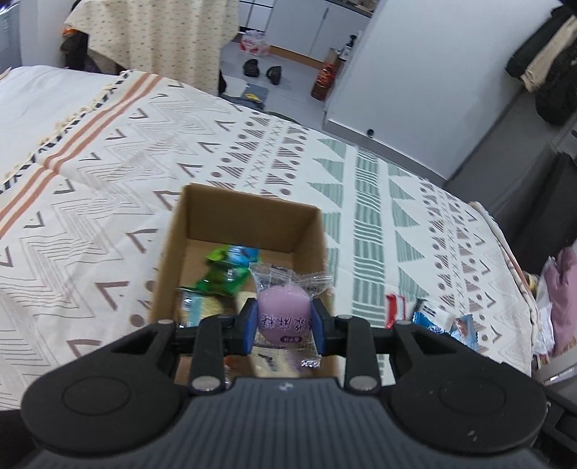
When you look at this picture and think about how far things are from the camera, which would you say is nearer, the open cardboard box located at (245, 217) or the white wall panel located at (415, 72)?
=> The nearer one is the open cardboard box.
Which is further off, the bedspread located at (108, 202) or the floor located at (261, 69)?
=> Farther: the floor
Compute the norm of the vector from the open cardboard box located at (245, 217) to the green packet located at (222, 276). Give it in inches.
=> About 3 inches.
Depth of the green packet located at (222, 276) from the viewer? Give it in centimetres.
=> Somewhere near 27 centimetres.
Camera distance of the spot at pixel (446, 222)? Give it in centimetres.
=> Roughly 56 centimetres from the viewpoint.
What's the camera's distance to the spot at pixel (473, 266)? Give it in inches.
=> It's roughly 20 inches from the lens.
